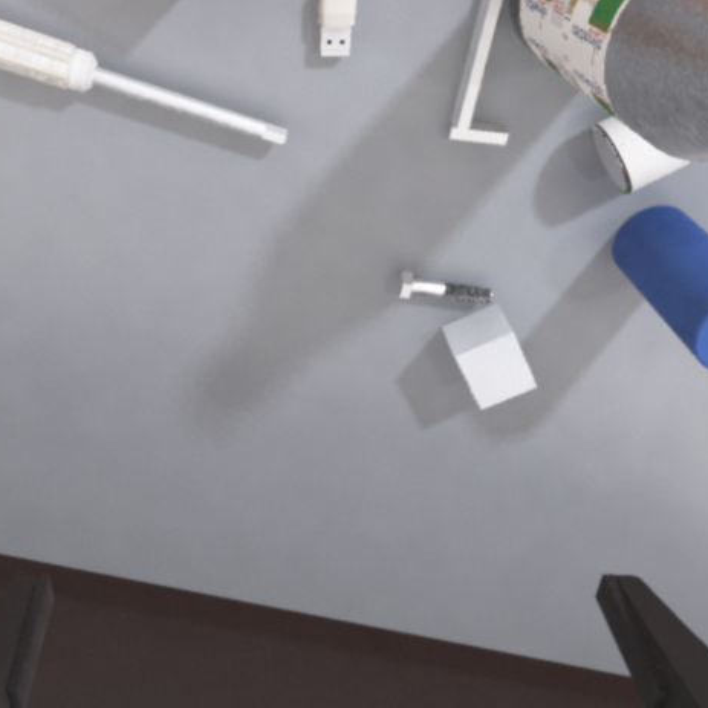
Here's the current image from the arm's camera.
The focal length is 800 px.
Q: What forward distance along the gripper's axis separates the fingertips from the block? Use mm. Leave out the unit.
A: 244
Q: What forward distance along the gripper's axis separates the fingertips from the screwdriver? Use mm. Leave out the unit.
A: 253
Q: What forward distance along the gripper's axis separates the fingertips from the bolt? Use mm. Leave out the unit.
A: 263
Q: What forward distance along the gripper's axis separates the fingertips from the bottle? Use mm. Leave out the unit.
A: 150
Q: What forward distance along the gripper's axis separates the fingertips from the USB stick? Use mm. Leave out the unit.
A: 261
Q: What forward distance along the gripper's axis separates the fingertips from the hex key? Use mm. Leave out the unit.
A: 264
